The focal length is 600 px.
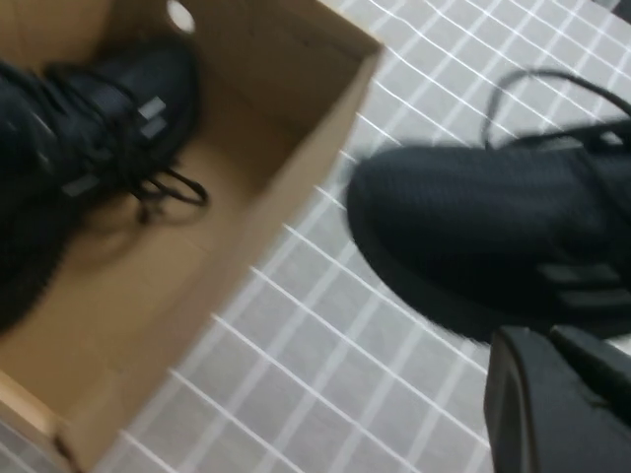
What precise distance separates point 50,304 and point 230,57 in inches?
9.62

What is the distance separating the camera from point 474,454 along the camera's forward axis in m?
0.422

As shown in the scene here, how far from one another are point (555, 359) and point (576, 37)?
0.709 m

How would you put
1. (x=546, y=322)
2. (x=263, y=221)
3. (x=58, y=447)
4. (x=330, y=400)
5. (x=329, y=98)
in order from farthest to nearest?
1. (x=329, y=98)
2. (x=330, y=400)
3. (x=263, y=221)
4. (x=58, y=447)
5. (x=546, y=322)

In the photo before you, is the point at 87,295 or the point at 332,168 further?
the point at 332,168

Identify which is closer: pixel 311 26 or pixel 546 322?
pixel 546 322

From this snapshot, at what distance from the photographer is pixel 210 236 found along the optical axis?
1.466ft

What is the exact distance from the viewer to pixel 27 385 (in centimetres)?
36.9

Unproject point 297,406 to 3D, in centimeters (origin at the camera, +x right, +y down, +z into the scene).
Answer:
(-1.0, 10.7, 40.8)

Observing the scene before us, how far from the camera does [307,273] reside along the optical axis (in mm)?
460

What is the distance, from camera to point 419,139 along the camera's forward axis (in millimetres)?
558

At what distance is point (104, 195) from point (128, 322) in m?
0.091

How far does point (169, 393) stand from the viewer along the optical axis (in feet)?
1.286

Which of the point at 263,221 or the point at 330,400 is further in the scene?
the point at 330,400

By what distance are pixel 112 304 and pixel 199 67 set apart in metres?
0.232

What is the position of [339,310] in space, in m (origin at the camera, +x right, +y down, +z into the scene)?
(0.021, 0.046, 0.451)

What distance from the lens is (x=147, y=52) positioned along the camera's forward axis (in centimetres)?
46.2

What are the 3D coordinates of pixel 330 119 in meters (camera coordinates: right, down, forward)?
(0.012, -0.082, 0.376)

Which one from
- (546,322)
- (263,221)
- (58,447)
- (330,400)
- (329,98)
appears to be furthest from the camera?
(329,98)

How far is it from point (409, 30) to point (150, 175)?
0.343 meters

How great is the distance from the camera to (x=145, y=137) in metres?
0.421

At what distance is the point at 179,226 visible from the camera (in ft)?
1.460

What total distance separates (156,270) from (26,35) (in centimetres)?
18.1
